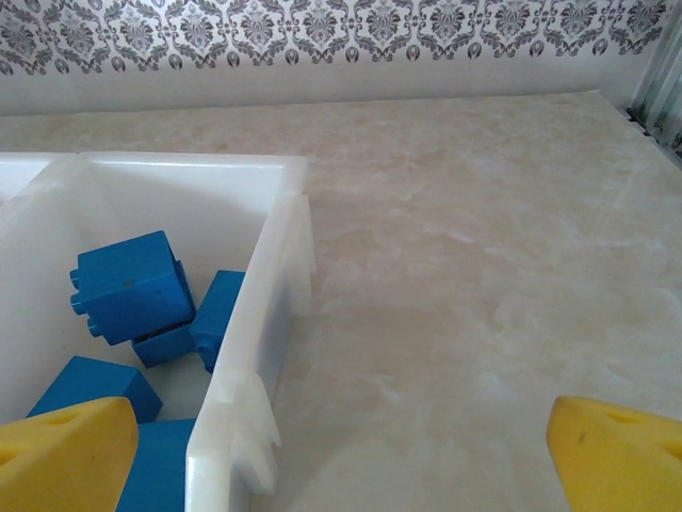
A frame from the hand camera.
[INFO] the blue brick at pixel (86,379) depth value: 6.6in.
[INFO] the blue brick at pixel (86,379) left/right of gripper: Left.
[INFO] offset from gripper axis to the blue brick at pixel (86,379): 4.0in to the left, 1.7in down.
